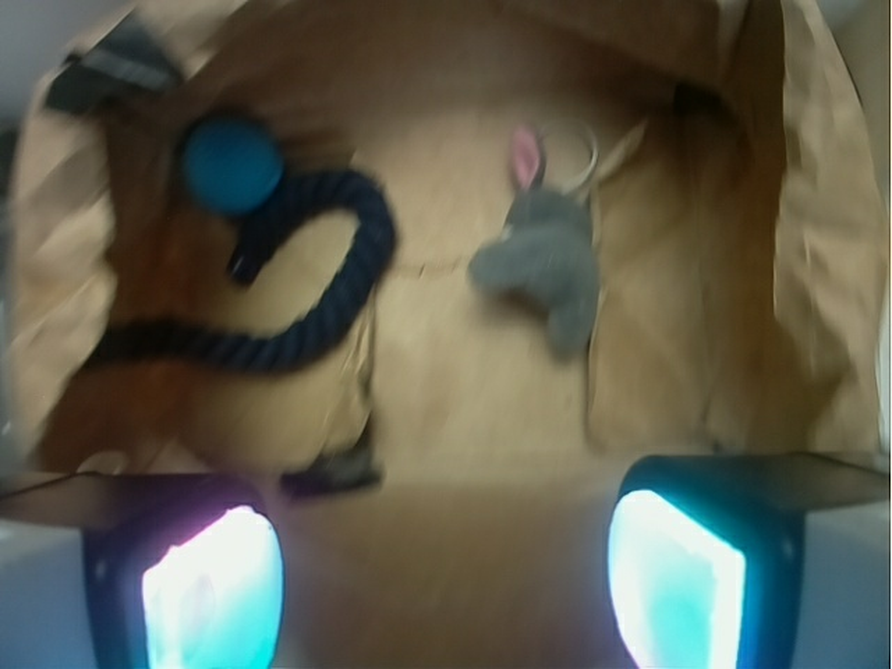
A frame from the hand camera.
Operator: In the camera's image, would moving the ball straight to the left head it toward the mouse?
Robot: no
Operator: Placing a thin print of this photo face down on a lightbox and looking down through the paper, which side would the ball appear on: right or left?
Robot: right
